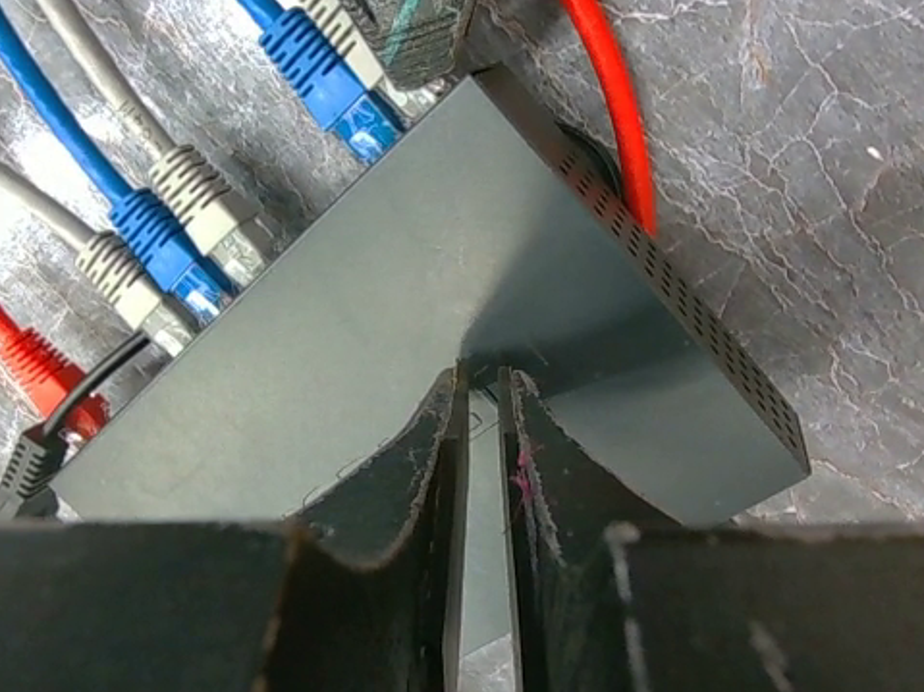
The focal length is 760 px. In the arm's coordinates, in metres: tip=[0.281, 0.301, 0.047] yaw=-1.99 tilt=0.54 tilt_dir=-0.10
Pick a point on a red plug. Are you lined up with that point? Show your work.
Red plug: pixel (37, 367)
Going straight down, the gripper lands at: (488, 379)
Error right in the picture ≈ -0.120 m
Error up in the picture ≈ -0.015 m
Picture right, in the arm's axes = (cos(yaw), sin(yaw)) = (cos(-1.99), sin(-1.99)) = (-0.407, -0.913)
Picture up, in the arm's axes = (-sin(yaw), cos(yaw)) = (0.913, -0.407)
Move = error right × picture right + error up × picture up = -0.120 × (-0.407, -0.913) + (-0.015) × (0.913, -0.407) = (0.035, 0.116) m
Target = tip + move = (0.281, 0.301) + (0.035, 0.116) = (0.316, 0.417) m
Length of the move = √(0.035² + 0.116²) = 0.121 m
Lined up (within 0.02 m)? 0.121 ≥ 0.02, so no
